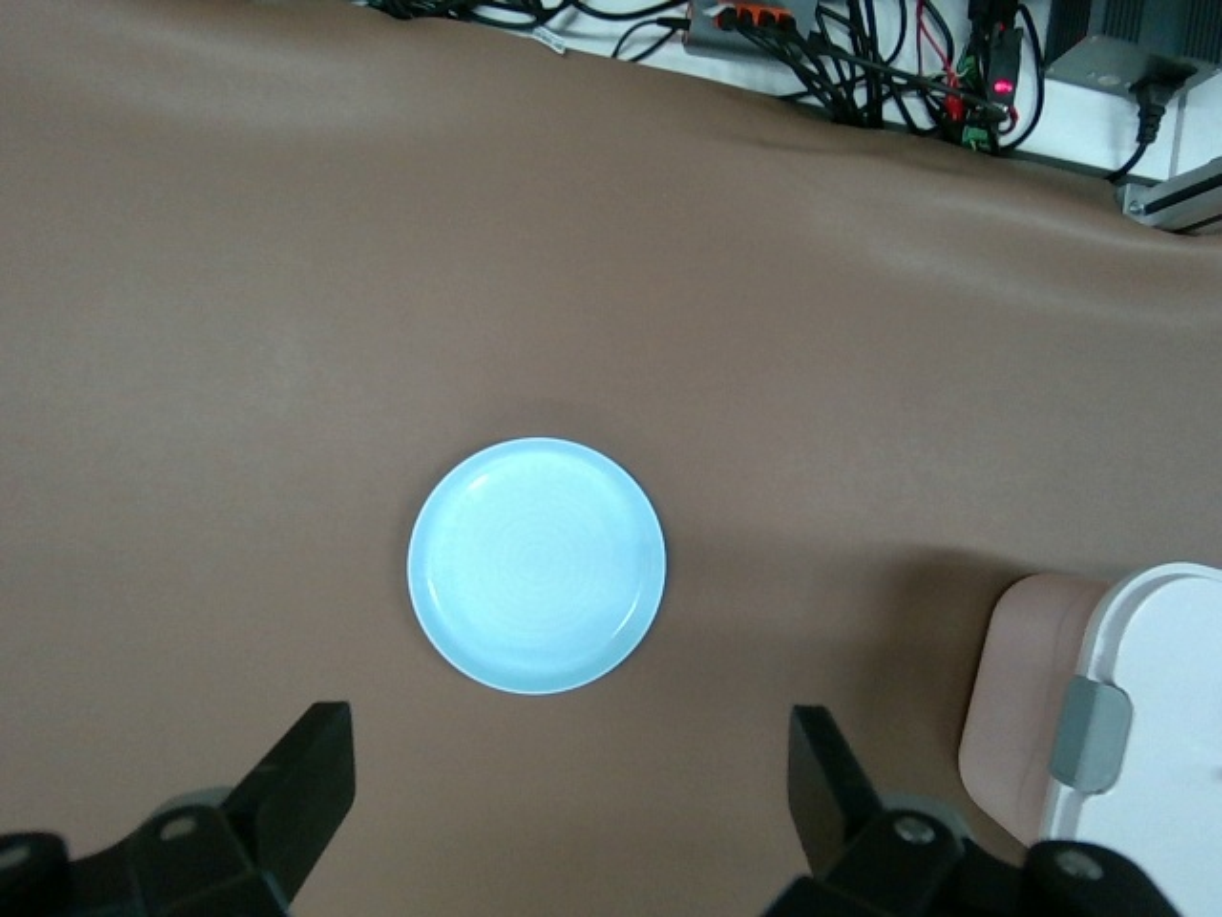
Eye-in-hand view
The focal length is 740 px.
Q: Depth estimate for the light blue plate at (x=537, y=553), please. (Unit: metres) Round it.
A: The camera sees the light blue plate at (x=537, y=553) at a depth of 0.55 metres.
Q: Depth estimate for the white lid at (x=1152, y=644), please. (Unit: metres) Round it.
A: The camera sees the white lid at (x=1152, y=644) at a depth of 0.45 metres.
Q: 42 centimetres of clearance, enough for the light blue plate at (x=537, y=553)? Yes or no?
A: yes
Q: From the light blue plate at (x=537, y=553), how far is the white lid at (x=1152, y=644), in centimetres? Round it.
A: The distance of the light blue plate at (x=537, y=553) from the white lid at (x=1152, y=644) is about 40 centimetres.
